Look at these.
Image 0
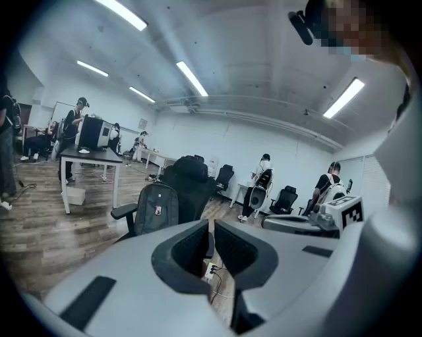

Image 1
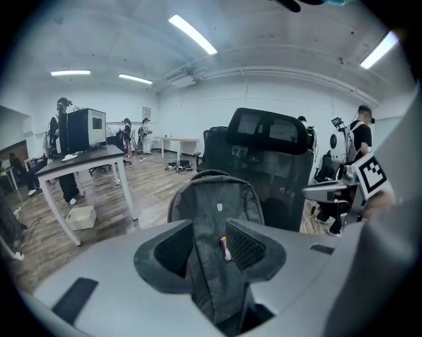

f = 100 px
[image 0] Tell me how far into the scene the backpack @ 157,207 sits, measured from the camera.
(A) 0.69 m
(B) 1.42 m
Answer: (A) 0.69 m
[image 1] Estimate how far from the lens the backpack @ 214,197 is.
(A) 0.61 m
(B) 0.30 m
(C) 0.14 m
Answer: (B) 0.30 m
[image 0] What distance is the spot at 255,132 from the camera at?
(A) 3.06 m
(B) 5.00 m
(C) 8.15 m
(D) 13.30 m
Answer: (A) 3.06 m
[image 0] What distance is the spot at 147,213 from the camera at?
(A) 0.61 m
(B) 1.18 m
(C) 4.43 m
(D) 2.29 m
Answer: (A) 0.61 m
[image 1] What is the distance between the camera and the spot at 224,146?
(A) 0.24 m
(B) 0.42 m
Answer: (B) 0.42 m
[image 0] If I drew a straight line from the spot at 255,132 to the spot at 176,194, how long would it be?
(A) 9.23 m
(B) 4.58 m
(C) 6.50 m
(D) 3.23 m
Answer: (D) 3.23 m
